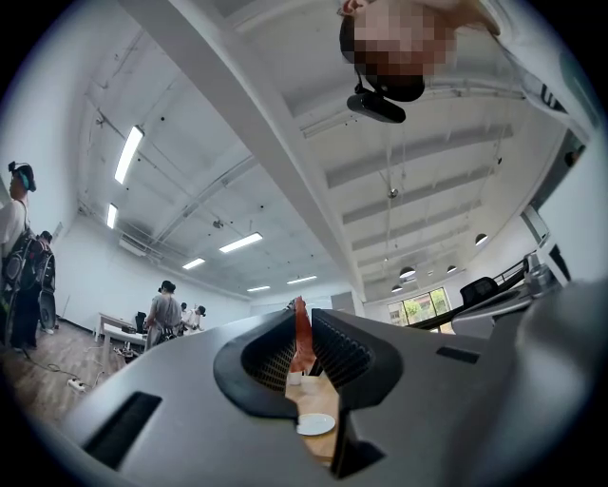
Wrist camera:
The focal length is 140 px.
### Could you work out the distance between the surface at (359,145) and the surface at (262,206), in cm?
Roughly 249.3 cm in a straight line.

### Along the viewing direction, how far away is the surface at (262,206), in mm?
Somewhere near 3348 mm.

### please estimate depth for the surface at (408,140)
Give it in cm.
It's 213.4 cm away.

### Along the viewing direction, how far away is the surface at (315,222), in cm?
Looks like 161.0 cm.

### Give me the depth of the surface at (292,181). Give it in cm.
It's about 114.5 cm away.

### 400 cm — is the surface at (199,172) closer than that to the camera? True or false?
true

